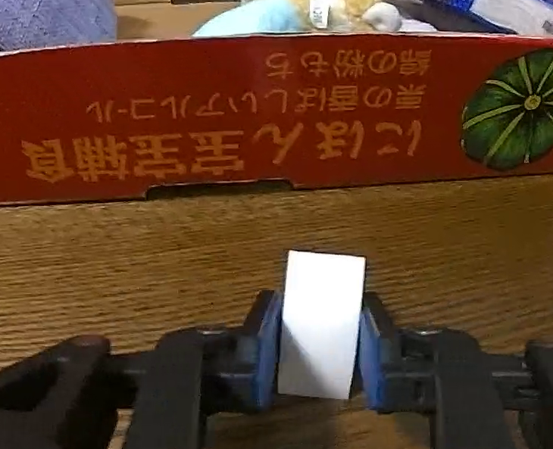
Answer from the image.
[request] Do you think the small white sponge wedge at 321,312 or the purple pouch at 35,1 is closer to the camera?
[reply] the small white sponge wedge
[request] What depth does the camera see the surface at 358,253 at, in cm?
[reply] approximately 20.5 centimetres
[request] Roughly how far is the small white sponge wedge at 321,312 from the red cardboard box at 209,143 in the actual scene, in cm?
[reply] approximately 9.0 centimetres
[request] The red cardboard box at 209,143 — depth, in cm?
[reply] approximately 20.5 centimetres
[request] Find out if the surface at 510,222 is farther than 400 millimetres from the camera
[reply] no
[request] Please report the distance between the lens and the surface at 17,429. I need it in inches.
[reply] approximately 2.7 inches
